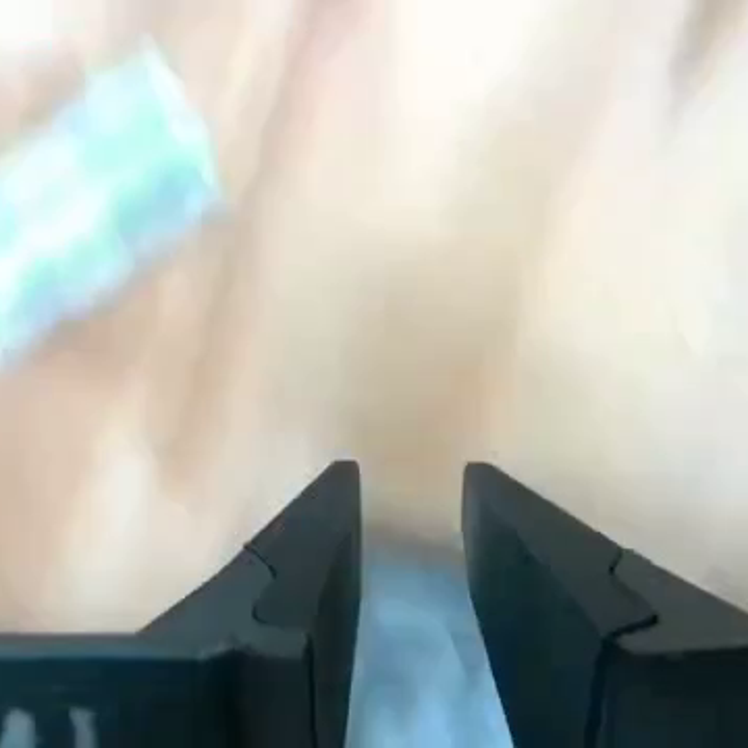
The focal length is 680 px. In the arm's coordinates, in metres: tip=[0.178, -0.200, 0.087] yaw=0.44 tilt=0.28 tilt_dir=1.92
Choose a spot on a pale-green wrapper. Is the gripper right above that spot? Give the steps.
Pale-green wrapper: pixel (61, 198)
Where the gripper would land: (384, 424)
Error right in the picture ≈ -0.093 m
Error up in the picture ≈ 0.066 m
Picture right, in the arm's axes = (cos(yaw), sin(yaw)) = (cos(0.44), sin(0.44)) = (0.905, 0.426)
Picture up, in the arm's axes = (-sin(yaw), cos(yaw)) = (-0.426, 0.905)
Move = error right × picture right + error up × picture up = -0.093 × (0.905, 0.426) + 0.066 × (-0.426, 0.905) = (-0.112, 0.020) m
Goal = tip + move = (0.178, -0.200) + (-0.112, 0.020) = (0.066, -0.180) m
Length of the move = √((-0.112)² + 0.020²) = 0.114 m
Lined up (within 0.02 m)? 0.114 ≥ 0.02, so no
